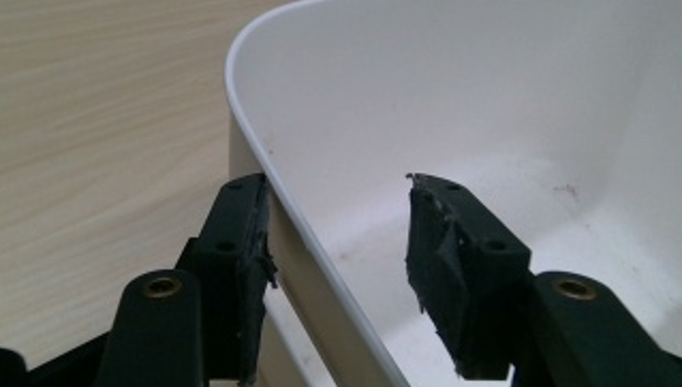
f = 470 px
- Which is nearest the camera out of pixel (x=259, y=217) and pixel (x=383, y=326)?
[a] pixel (x=383, y=326)
[b] pixel (x=259, y=217)
- [b]
- Let me know the depth of pixel (x=375, y=20).
[a] 390 millimetres
[b] 194 millimetres
- [b]
- Tell me how far into the scene pixel (x=204, y=251) sits, measured from the camera.
[a] 140 millimetres
[b] 74 millimetres
- [b]
- Where along the depth axis is pixel (x=488, y=289), counting from the camera?
[a] 78 millimetres
[b] 147 millimetres
- [a]
- Please report the distance between the lens and pixel (x=606, y=306).
[a] 69 millimetres
[b] 33 millimetres
[c] 302 millimetres
[d] 144 millimetres
- [a]
